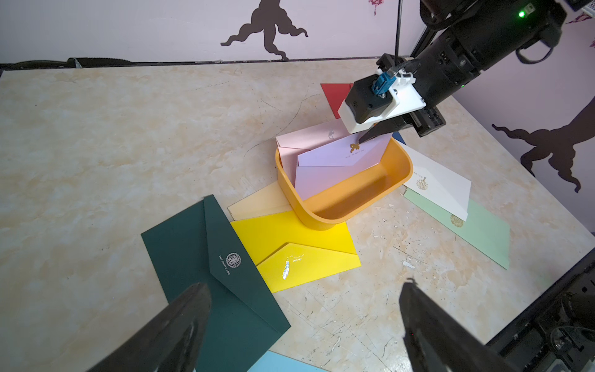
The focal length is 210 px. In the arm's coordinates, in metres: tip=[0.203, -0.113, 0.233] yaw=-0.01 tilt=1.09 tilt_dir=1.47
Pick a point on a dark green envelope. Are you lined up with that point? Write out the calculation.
Dark green envelope: at (193, 257)
Where the gripper would land if lowered vertically: (270, 320)
Gap right in the picture: about -0.115 m
Gap up in the picture: about 0.070 m
Picture right, in the arm's axes = (cos(yaw), sin(yaw)) = (cos(-0.01), sin(-0.01)) = (1.000, -0.010)
Picture up, in the arm's axes = (-sin(yaw), cos(yaw)) = (0.010, 1.000)
Move = gap right * picture right + gap up * picture up = -0.115 * (1.000, -0.010) + 0.070 * (0.010, 1.000) = (-0.114, 0.071) m
Goal = tip + move = (0.203, -0.113) + (-0.114, 0.071) = (0.089, -0.042) m
Distance to move = sqrt((-0.114)^2 + 0.071^2) = 0.134 m
Lined up (within 0.02 m)? 0.134 >= 0.02, so no
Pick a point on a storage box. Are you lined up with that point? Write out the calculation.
Storage box: at (354, 199)
Where the gripper would land if lowered vertically: (270, 320)
Gap right in the picture: about 0.145 m
Gap up in the picture: about 0.184 m
Picture right, in the arm's axes = (cos(yaw), sin(yaw)) = (cos(-0.01), sin(-0.01)) = (1.000, -0.010)
Picture up, in the arm's axes = (-sin(yaw), cos(yaw)) = (0.010, 1.000)
Move = gap right * picture right + gap up * picture up = 0.145 * (1.000, -0.010) + 0.184 * (0.010, 1.000) = (0.147, 0.183) m
Goal = tip + move = (0.203, -0.113) + (0.147, 0.183) = (0.350, 0.070) m
Distance to move = sqrt(0.147^2 + 0.183^2) = 0.235 m
Lined up (within 0.02 m)? 0.235 >= 0.02, so no
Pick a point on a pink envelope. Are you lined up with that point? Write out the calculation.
Pink envelope: at (305, 139)
Where the gripper would land if lowered vertically: (270, 320)
Gap right in the picture: about 0.036 m
Gap up in the picture: about 0.239 m
Picture right, in the arm's axes = (cos(yaw), sin(yaw)) = (cos(-0.01), sin(-0.01)) = (1.000, -0.010)
Picture up, in the arm's axes = (-sin(yaw), cos(yaw)) = (0.010, 1.000)
Move = gap right * picture right + gap up * picture up = 0.036 * (1.000, -0.010) + 0.239 * (0.010, 1.000) = (0.038, 0.239) m
Goal = tip + move = (0.203, -0.113) + (0.038, 0.239) = (0.241, 0.126) m
Distance to move = sqrt(0.038^2 + 0.239^2) = 0.242 m
Lined up (within 0.02 m)? 0.242 >= 0.02, so no
